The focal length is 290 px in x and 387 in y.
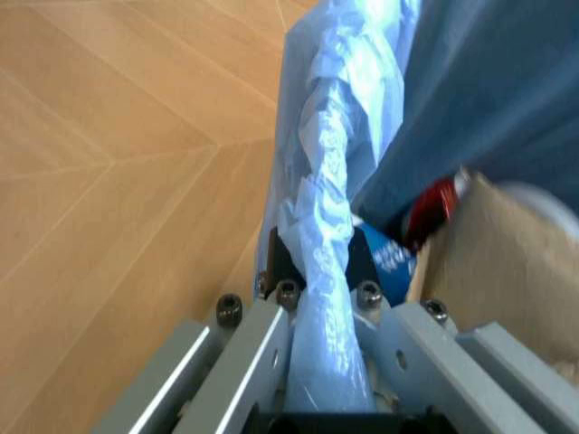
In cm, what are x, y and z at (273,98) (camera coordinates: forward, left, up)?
(65.9, 3.2, 20.3)

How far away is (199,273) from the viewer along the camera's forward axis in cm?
48.5

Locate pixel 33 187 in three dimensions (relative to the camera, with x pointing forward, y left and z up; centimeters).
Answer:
(51.5, 45.1, 4.2)

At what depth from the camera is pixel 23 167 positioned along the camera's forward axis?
0.528m

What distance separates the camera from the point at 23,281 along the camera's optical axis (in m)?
0.451

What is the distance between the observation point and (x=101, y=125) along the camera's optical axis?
0.584m

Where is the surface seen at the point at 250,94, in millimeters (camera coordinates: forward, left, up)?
(659, 85, 210)

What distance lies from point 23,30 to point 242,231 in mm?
641

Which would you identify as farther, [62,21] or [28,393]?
[62,21]

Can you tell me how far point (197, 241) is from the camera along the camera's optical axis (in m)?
0.506

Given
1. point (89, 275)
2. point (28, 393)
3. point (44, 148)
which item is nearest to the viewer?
point (28, 393)

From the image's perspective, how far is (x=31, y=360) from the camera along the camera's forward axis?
41.1 cm

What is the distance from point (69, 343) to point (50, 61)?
492mm

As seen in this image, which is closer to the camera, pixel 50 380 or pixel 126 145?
pixel 50 380

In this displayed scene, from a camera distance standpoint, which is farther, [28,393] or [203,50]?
[203,50]

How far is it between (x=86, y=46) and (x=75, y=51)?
2.4 cm

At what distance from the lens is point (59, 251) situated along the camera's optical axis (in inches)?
18.70

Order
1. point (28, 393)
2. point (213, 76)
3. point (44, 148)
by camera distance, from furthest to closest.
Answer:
point (213, 76), point (44, 148), point (28, 393)

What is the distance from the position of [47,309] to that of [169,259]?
18.0 cm

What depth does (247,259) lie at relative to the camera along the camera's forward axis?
1.647 feet

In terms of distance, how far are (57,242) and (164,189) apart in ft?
0.584

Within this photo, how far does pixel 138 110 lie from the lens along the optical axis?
608 millimetres

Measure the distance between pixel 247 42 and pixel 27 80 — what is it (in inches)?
18.65
